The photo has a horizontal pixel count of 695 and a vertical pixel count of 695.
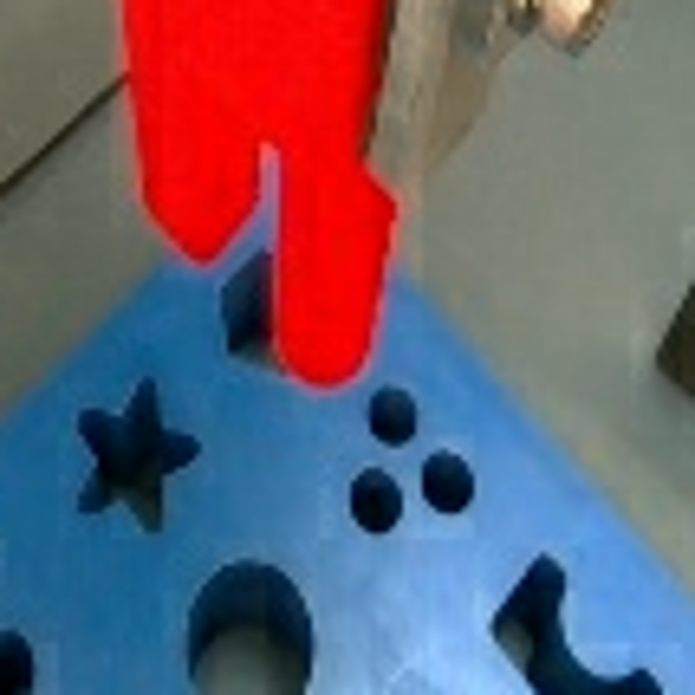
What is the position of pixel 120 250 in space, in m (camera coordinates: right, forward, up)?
(-0.105, 0.461, 0.034)

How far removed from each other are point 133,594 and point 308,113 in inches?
9.32

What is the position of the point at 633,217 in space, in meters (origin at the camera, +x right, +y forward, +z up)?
(0.131, 0.495, 0.047)

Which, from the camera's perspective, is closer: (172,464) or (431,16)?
(431,16)

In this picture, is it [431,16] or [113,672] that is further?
[113,672]

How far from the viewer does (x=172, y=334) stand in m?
0.39

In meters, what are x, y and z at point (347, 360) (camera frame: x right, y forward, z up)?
(0.000, 0.191, -0.001)

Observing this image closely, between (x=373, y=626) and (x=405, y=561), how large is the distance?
0.069 feet

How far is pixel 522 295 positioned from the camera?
1.553ft

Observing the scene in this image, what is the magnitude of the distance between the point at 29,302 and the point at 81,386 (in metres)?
0.08

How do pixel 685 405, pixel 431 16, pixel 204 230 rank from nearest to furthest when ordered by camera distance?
pixel 431 16 → pixel 204 230 → pixel 685 405

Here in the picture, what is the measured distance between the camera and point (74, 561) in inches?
13.89

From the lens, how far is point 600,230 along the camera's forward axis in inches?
19.33

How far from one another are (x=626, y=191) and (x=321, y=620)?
238 mm

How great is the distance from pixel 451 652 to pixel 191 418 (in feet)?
0.36

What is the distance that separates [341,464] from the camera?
1.235 ft

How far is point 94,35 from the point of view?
0.48m

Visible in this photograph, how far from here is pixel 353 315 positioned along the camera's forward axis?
17.8 cm

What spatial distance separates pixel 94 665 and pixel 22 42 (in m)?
0.23

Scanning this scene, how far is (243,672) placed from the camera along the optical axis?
38.6 centimetres

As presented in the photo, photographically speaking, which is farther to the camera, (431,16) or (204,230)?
(204,230)

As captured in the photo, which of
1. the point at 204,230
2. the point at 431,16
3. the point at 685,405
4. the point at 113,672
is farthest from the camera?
the point at 685,405

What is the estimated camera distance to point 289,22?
0.437 feet
